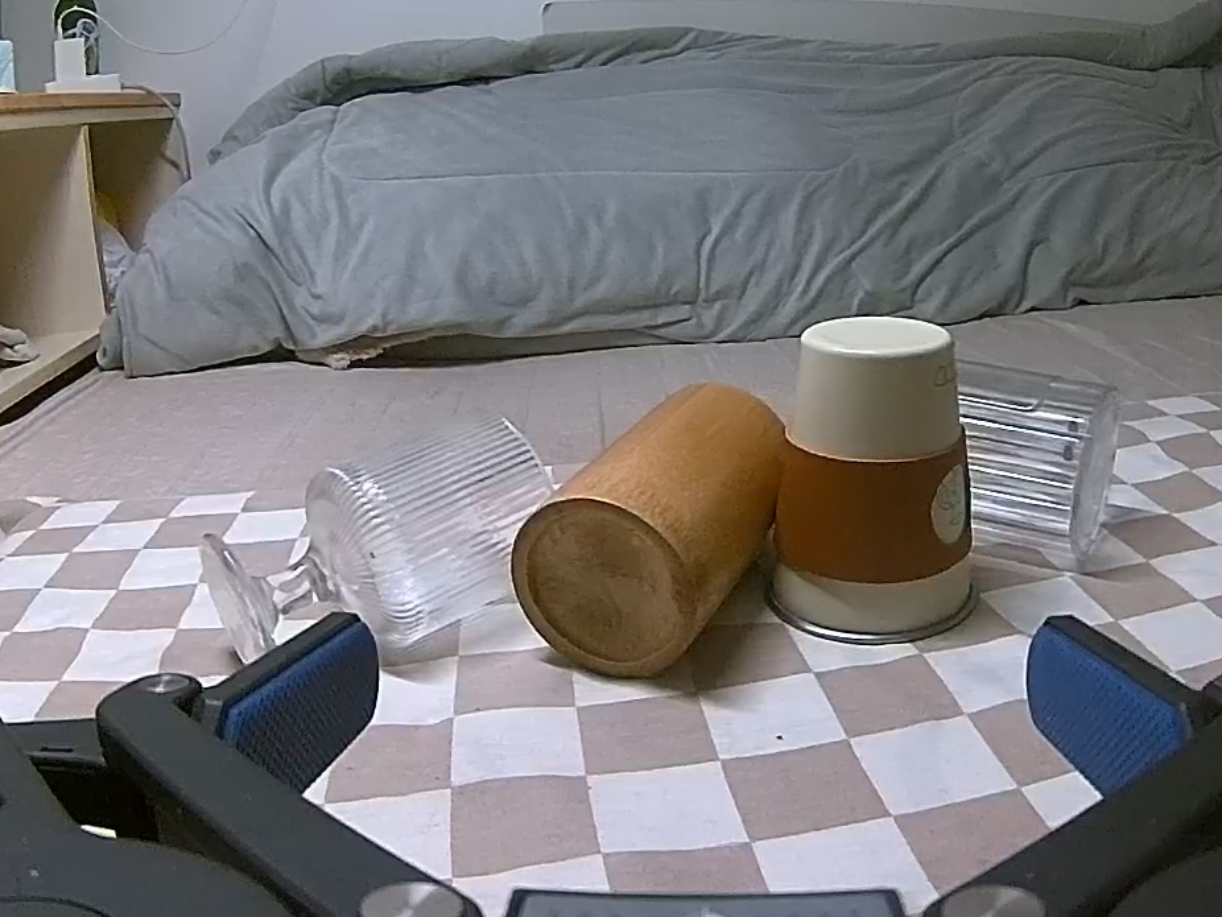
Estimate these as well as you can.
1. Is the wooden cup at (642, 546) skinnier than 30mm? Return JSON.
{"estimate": false}
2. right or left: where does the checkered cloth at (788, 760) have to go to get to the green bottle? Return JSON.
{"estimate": "left"}
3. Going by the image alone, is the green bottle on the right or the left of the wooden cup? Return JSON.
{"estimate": "left"}
